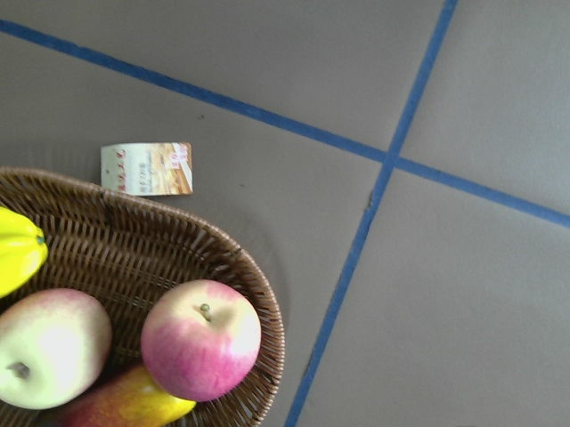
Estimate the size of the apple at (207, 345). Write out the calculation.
Physical size ≈ 7.1 cm
Edge pixels: (156, 304), (245, 375)
Size in pixels = √((245 − 156)² + (375 − 304)²) = 114 px
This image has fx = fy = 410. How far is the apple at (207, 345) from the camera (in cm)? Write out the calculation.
Depth = focal length × physical size ÷ size in pixels = 410 × 7.1 ÷ 114 = 25.5 cm
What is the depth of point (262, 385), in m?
0.302
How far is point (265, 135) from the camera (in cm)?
32.3
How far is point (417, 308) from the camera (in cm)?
34.3
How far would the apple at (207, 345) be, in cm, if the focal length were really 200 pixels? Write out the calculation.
Depth = focal length × physical size ÷ size in pixels = 200 × 7.1 ÷ 114 = 12.5 cm
